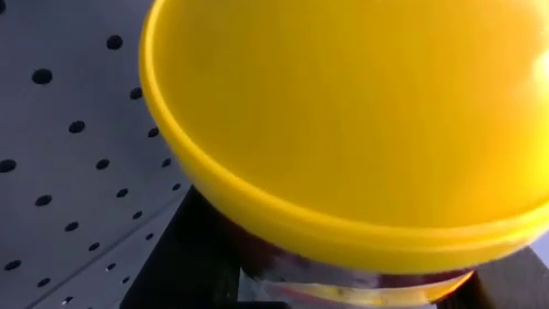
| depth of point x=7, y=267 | 7.1 inches |
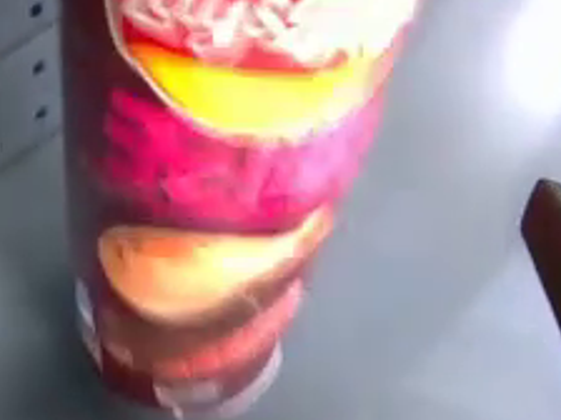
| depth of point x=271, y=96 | 5.4 inches |
